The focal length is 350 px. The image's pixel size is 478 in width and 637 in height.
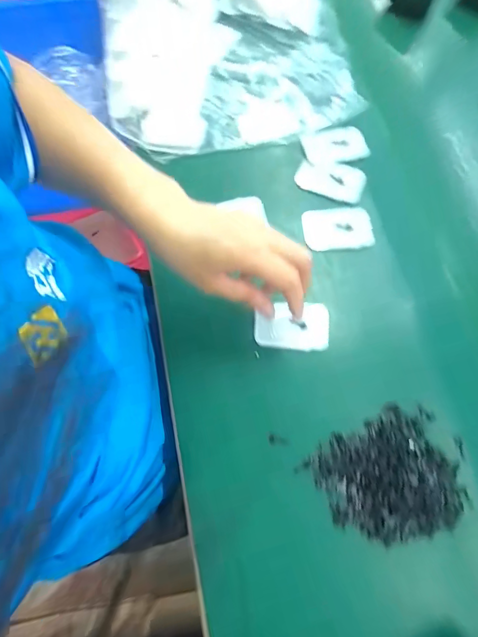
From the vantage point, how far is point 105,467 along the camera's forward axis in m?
0.291

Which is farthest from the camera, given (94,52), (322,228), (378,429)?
(94,52)

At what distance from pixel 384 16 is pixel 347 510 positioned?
649mm

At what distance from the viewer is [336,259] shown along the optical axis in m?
0.358

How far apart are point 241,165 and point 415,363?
288mm

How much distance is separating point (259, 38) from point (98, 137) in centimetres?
33.3

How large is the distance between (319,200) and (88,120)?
23.5cm

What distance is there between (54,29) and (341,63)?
63.0 centimetres

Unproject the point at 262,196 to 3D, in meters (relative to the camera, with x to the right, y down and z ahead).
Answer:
(0.027, -0.140, 0.399)

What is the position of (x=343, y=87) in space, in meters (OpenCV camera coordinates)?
(0.122, -0.270, 0.404)

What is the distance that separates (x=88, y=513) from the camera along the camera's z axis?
28.8 centimetres

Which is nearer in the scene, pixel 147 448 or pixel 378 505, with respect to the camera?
pixel 378 505

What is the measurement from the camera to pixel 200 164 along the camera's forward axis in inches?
15.78

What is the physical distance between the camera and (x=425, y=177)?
1.280ft

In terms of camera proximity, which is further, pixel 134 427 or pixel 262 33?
pixel 262 33

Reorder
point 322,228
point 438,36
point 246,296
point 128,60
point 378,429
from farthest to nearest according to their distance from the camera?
point 438,36, point 128,60, point 322,228, point 378,429, point 246,296

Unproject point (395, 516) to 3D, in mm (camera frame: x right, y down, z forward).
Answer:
(129, 163, 285)

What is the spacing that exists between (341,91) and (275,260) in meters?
0.290

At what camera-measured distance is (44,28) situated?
2.281 feet

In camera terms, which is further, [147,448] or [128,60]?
[128,60]

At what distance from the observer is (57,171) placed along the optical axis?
282mm

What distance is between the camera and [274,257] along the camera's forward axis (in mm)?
243

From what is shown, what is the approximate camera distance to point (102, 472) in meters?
0.289
